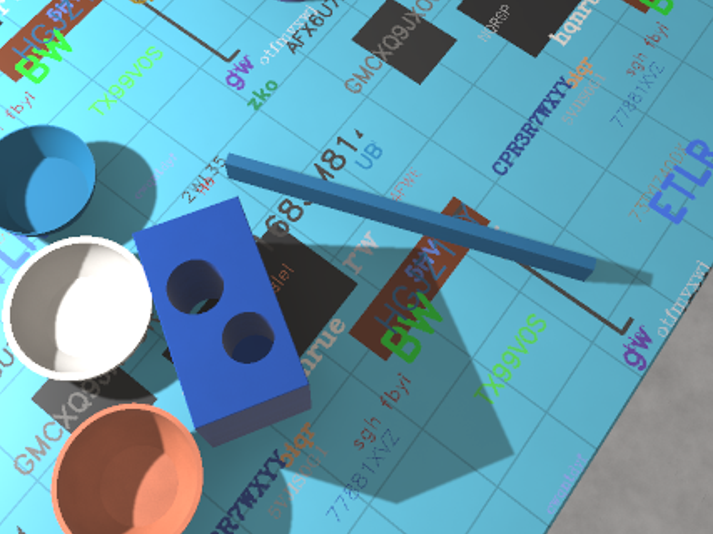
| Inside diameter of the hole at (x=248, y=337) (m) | 0.028 |
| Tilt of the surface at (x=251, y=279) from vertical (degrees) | 90 |
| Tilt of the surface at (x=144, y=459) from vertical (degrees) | 90 |
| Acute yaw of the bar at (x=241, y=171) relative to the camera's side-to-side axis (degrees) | 17 |
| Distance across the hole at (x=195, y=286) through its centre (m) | 0.032 |
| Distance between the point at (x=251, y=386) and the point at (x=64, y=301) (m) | 0.164 |
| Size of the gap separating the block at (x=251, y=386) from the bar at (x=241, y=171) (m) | 0.039 |
